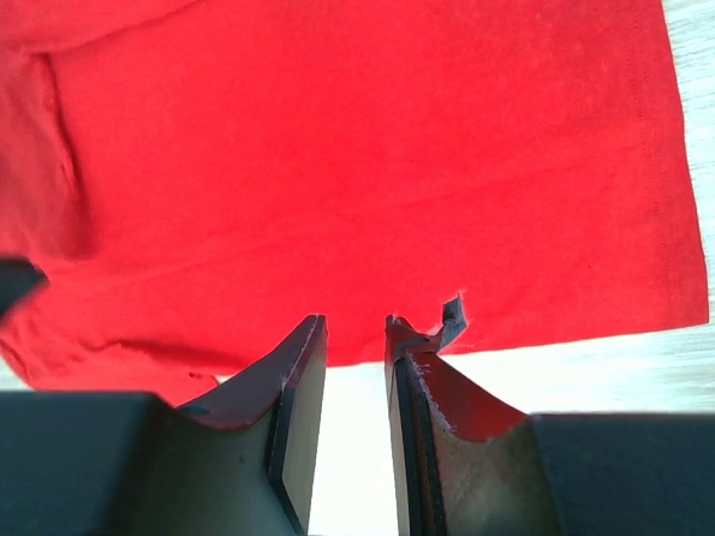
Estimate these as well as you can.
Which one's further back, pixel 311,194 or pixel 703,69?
pixel 311,194

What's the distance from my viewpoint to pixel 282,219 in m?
0.324

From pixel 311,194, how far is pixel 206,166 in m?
0.077

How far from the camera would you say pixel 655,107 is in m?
0.243

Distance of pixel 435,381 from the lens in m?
0.092

